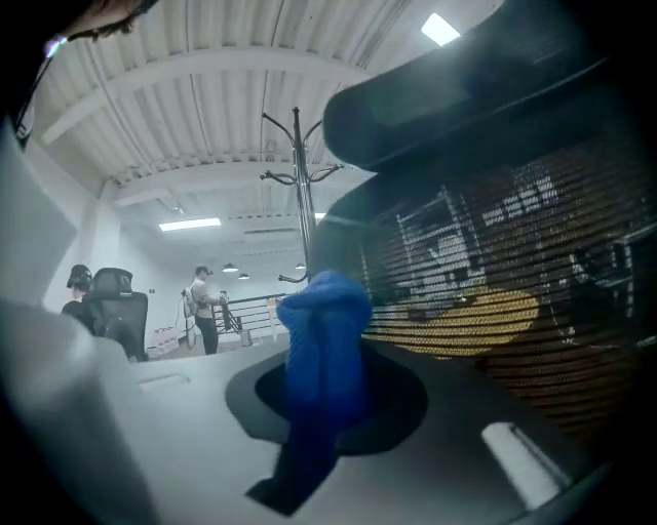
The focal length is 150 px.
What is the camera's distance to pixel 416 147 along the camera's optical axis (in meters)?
0.096

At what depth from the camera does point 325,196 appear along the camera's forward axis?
3233 millimetres

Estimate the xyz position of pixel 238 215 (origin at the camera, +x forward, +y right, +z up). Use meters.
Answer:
(3.386, -2.255, 1.097)

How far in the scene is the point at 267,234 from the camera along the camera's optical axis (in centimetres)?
450.5

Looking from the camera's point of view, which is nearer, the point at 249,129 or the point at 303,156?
the point at 303,156

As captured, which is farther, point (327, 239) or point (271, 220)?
point (271, 220)

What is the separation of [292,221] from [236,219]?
1.475m

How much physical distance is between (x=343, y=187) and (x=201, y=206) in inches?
116.09

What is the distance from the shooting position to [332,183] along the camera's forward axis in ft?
8.022

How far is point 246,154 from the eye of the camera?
1.819m

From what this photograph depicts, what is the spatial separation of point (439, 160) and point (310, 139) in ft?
7.915

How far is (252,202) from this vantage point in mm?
3020

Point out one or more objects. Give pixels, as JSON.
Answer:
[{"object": "mesh", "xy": [494, 287]}, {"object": "cloth", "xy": [322, 349]}]

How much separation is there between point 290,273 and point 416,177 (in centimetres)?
544.8

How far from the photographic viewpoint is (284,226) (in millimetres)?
4042

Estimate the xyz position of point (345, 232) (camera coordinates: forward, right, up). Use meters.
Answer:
(0.163, 0.016, 0.030)

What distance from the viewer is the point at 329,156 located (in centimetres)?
221.2

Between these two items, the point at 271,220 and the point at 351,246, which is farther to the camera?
the point at 271,220
